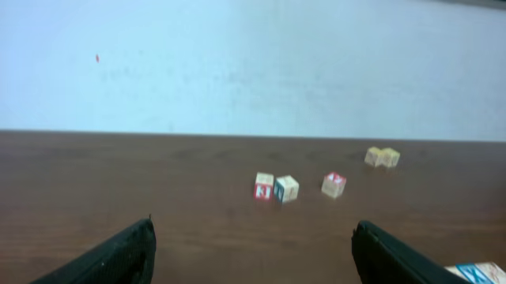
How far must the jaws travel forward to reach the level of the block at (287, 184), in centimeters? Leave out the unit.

27.8

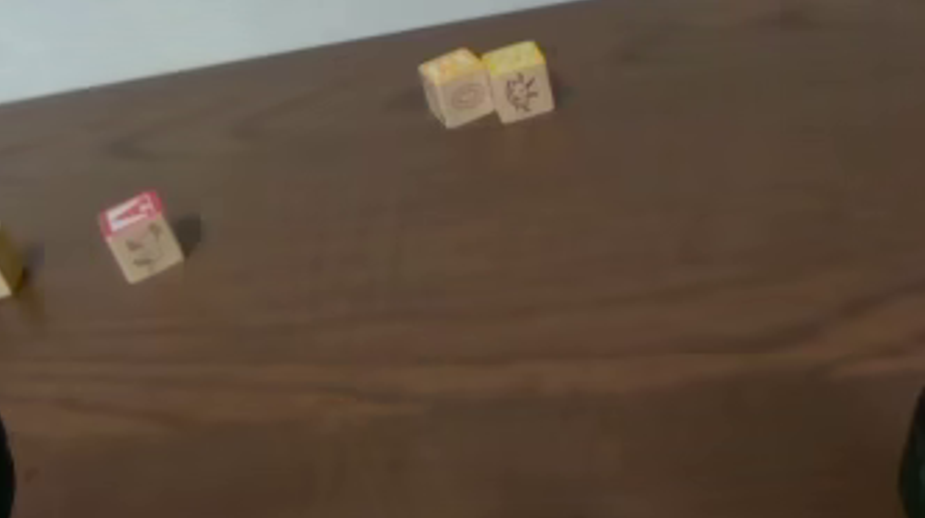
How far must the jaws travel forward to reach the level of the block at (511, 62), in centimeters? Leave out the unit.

38.1

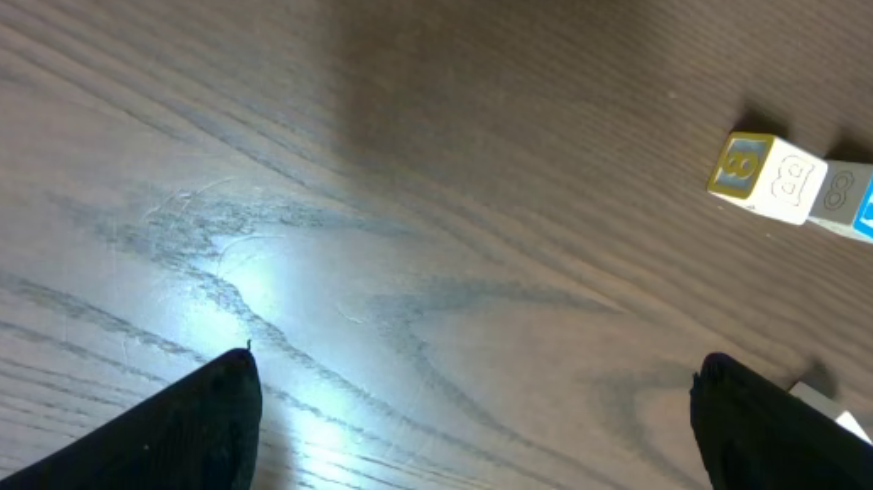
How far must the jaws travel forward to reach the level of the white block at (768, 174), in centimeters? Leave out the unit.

13.4

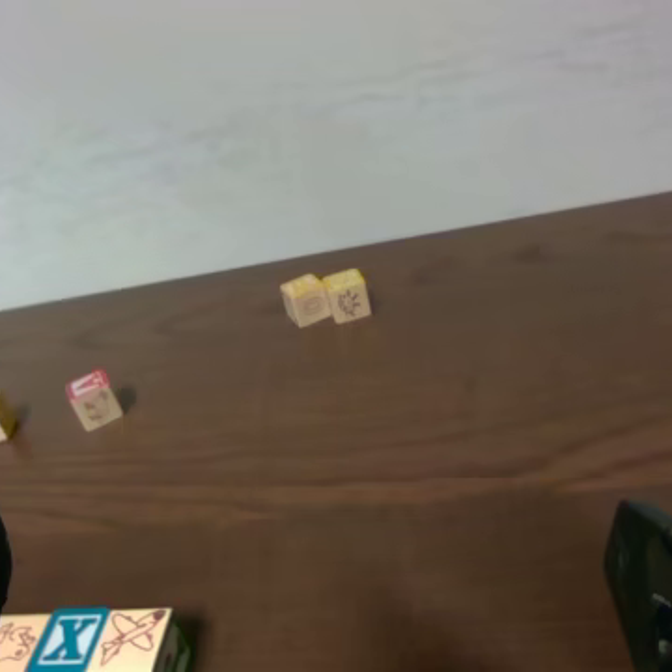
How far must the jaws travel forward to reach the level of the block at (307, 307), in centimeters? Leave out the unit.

38.2

